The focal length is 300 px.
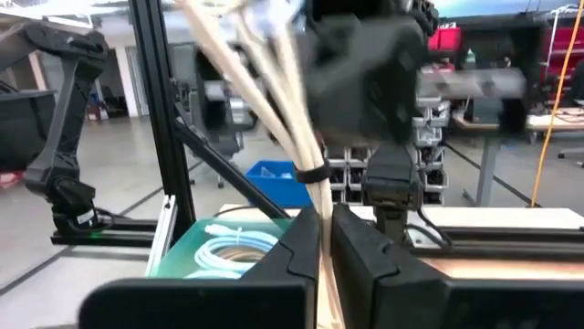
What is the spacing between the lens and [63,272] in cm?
160.0

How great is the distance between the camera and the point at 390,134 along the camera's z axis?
0.152 meters

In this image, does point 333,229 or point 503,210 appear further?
point 503,210

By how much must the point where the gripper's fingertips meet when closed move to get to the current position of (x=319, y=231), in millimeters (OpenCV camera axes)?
(-3, 0, -25)

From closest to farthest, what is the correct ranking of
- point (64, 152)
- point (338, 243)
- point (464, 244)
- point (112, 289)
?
point (112, 289) → point (338, 243) → point (464, 244) → point (64, 152)

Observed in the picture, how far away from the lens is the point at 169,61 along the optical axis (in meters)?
0.483

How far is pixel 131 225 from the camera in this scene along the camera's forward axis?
622 millimetres

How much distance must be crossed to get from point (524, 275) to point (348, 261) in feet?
1.601

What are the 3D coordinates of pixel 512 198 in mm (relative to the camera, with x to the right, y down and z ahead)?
(1854, 271, 2468)

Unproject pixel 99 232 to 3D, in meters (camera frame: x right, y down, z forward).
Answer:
(-0.400, 0.136, 0.600)

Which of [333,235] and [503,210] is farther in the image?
[503,210]

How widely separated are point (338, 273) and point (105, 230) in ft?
2.219

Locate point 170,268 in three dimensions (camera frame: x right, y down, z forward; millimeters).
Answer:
(-169, 138, 399)

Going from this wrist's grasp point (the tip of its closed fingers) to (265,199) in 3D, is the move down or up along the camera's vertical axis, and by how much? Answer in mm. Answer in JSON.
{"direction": "down", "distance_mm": 38}

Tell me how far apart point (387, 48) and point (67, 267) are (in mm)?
2102

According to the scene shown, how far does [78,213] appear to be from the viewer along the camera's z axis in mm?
586

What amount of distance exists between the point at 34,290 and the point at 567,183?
421.4 cm

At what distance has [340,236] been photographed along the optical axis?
0.271ft

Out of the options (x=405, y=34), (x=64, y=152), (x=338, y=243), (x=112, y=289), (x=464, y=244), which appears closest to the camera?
(x=112, y=289)

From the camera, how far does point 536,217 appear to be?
1.885ft

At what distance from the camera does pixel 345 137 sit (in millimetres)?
130

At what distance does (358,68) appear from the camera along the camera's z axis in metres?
0.132

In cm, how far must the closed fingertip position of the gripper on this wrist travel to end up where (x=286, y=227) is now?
38.4

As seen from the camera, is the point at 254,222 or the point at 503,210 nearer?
the point at 254,222

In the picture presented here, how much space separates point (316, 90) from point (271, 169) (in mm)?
2413

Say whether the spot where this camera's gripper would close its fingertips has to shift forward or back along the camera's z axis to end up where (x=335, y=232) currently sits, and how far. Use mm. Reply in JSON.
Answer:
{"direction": "back", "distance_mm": 21}

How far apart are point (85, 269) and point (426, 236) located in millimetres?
1845
